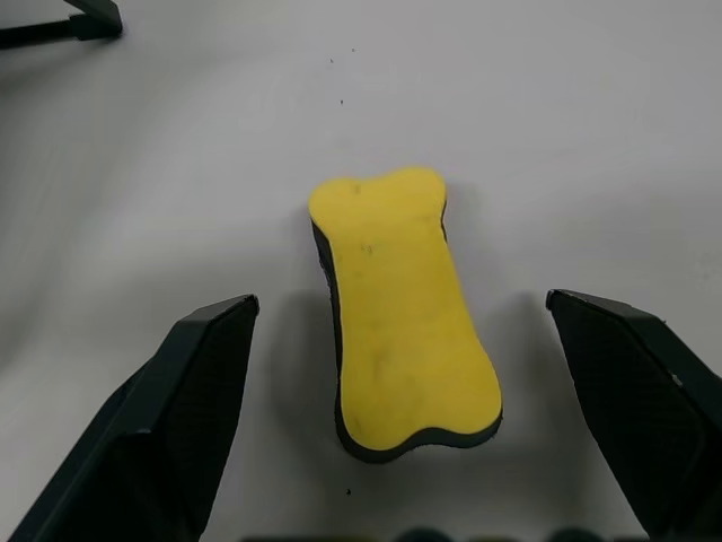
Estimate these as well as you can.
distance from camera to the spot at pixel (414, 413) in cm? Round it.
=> From the look of it, the spot at pixel (414, 413) is 8 cm from the camera.
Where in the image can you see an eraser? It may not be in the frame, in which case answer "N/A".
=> (402, 312)
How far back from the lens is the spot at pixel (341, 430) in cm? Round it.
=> Looking through the camera, the spot at pixel (341, 430) is about 9 cm away.
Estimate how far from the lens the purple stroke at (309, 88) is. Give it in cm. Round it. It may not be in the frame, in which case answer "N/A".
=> N/A
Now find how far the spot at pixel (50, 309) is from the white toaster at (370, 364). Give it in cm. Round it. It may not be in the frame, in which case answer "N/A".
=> N/A
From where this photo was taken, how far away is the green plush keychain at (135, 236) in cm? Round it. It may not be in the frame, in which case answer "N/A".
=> N/A
